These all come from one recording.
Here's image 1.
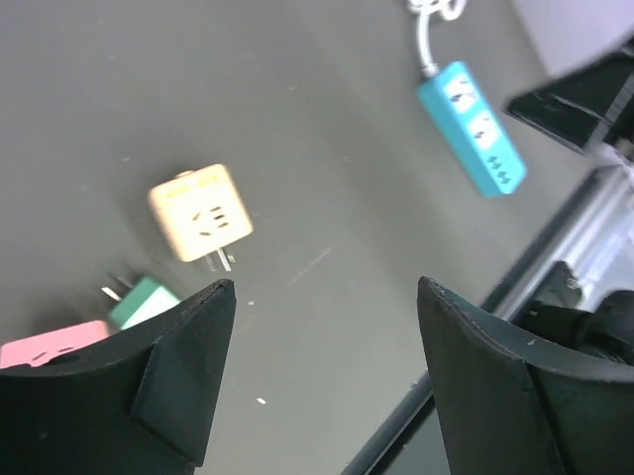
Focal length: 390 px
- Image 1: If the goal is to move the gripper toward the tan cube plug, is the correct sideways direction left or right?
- Left
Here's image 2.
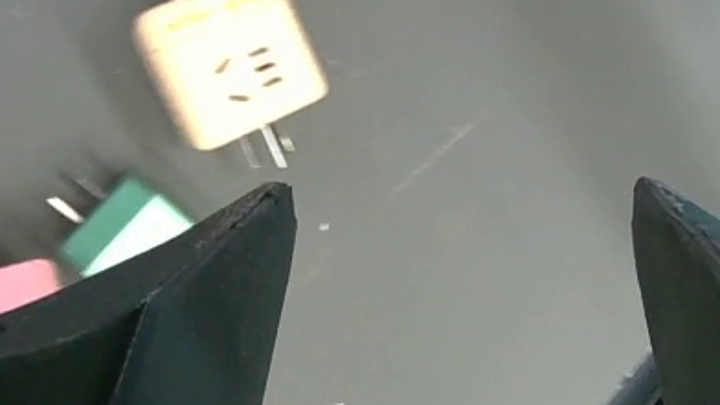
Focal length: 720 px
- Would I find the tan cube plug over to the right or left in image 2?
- Left
